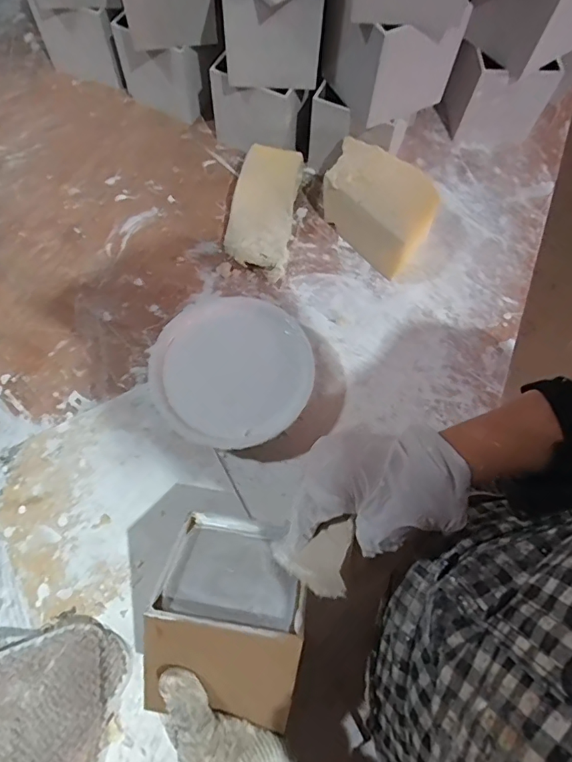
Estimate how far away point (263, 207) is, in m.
0.599
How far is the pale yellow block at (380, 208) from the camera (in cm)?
60.5
